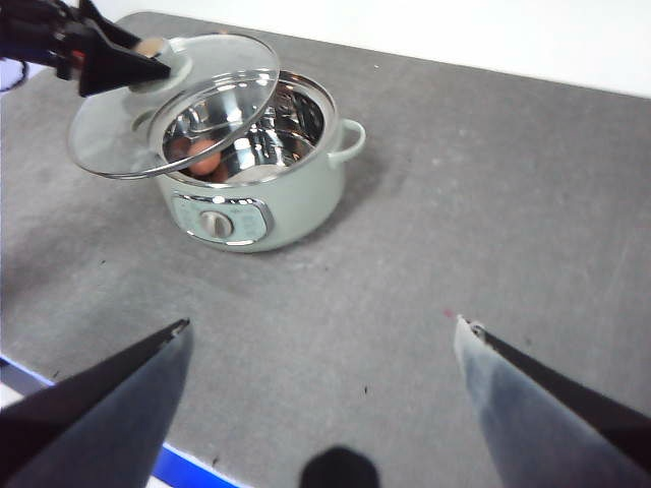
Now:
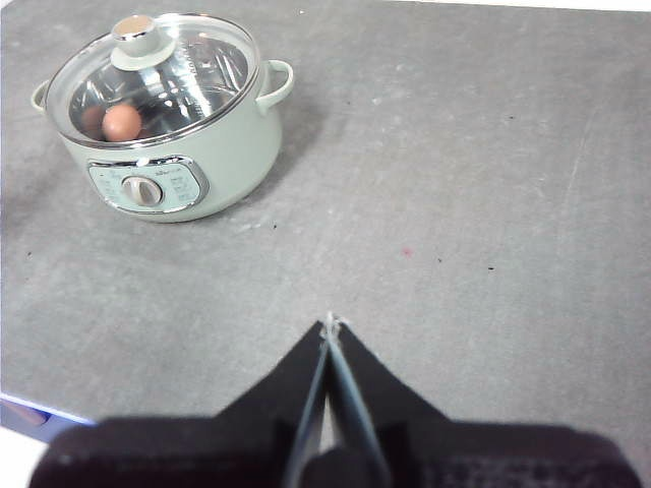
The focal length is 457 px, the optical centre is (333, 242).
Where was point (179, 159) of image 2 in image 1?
[252, 200]
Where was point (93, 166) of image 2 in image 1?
[176, 196]
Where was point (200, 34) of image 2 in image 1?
[287, 86]
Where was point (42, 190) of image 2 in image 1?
[122, 204]
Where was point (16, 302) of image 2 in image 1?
[87, 305]
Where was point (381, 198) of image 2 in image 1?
[430, 257]
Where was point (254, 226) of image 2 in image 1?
[307, 265]
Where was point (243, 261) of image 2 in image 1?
[293, 298]
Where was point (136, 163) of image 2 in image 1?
[213, 199]
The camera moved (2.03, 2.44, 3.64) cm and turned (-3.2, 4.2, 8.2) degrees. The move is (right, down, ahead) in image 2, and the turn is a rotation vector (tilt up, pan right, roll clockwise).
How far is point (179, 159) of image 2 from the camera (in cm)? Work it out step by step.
In image 1: (252, 200)
Lens distortion: small
Without the rotation = (252, 200) rotated by (3.2, -4.2, -8.2) degrees = (209, 188)
Disparity in x = 209 - 179 = 30 px
Pixels from centre = 209 - 333 = -124 px
Depth = (focal length * move right - pixels from centre * move ahead) / disparity = (457 * 2.03 - (-124) * 3.64) / 30 = (927.71 - (-451.36)) / 30 = 1379.07 / 30 = 46.0 cm
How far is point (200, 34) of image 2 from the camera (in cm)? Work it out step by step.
In image 1: (287, 86)
Lens distortion: small
Without the rotation = (287, 86) rotated by (3.2, -4.2, -8.2) degrees = (227, 66)
Disparity in y = 66 - 34 = 32 px
Pixels from centre = 66 - 242 = -176 px
Depth = (focal length * move down - pixels from centre * move ahead) / disparity = (457 * 2.44 - (-176) * 3.64) / 32 = (1115.08 - (-640.64)) / 32 = 1755.72 / 32 = 54.9 cm
